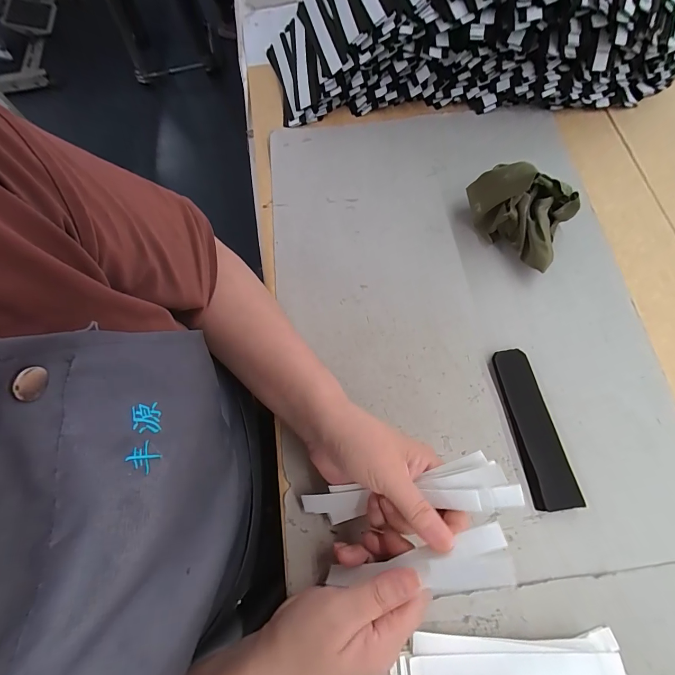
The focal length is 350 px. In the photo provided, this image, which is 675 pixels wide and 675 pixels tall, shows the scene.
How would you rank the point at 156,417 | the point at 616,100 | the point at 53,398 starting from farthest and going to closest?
the point at 616,100 → the point at 156,417 → the point at 53,398

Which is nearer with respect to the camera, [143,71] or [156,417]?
[156,417]

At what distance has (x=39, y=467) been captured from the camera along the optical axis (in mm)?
155

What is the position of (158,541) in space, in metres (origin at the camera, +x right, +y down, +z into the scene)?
(-0.101, 0.115, 0.200)

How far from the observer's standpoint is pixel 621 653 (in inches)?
10.37

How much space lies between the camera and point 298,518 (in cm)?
30.2

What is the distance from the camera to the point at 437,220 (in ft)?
1.348

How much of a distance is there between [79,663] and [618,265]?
1.720ft

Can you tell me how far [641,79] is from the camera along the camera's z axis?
0.461 m

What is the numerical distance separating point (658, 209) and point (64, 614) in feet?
2.028

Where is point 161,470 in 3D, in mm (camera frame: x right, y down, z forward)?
(-101, 76, 202)

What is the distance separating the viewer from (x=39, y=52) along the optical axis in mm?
1378

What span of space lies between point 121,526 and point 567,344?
0.390m

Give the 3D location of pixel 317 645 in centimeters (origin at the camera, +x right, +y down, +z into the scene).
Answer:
(-1.2, 18.7, 21.5)

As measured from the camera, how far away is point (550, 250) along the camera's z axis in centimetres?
35.8

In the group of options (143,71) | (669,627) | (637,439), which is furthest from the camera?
(143,71)

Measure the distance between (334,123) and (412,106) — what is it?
0.108m

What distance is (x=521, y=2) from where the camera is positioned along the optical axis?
1.236 feet

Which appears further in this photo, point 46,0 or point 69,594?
point 46,0

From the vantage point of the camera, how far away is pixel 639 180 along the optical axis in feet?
1.387

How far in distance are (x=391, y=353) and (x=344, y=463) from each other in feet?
0.434

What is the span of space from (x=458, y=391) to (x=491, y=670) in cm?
20.6

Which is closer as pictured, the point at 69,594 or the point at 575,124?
the point at 69,594
